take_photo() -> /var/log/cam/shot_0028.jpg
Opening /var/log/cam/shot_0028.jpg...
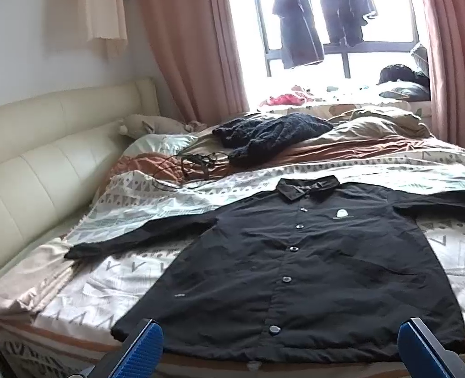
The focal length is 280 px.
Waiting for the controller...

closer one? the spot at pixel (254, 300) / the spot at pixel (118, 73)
the spot at pixel (254, 300)
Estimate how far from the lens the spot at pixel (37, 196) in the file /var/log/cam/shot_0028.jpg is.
101.3 centimeters
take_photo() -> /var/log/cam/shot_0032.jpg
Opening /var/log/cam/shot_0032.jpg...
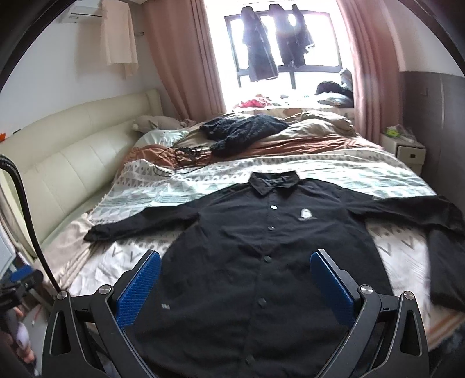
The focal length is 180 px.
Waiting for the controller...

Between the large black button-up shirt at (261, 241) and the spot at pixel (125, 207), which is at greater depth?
the spot at pixel (125, 207)
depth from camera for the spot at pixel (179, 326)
23.5 centimeters
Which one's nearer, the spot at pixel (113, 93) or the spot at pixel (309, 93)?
the spot at pixel (113, 93)
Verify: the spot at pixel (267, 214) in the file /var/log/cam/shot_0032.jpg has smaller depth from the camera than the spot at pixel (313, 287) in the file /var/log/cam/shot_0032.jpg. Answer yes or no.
no
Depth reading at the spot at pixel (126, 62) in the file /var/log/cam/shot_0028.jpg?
196.4 centimeters
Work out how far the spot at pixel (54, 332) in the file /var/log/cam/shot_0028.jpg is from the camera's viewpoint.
41.9 centimeters
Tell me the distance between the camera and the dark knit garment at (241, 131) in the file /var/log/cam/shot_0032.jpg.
99.7 centimeters
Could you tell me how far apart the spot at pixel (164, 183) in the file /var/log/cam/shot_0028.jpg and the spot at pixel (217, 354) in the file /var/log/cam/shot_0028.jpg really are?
95.3 centimeters
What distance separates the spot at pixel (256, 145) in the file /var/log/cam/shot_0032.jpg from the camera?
96.2 centimeters
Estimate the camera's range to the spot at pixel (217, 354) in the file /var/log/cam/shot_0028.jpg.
29.6 centimeters
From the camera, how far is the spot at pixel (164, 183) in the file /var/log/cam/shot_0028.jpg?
118.4 centimeters
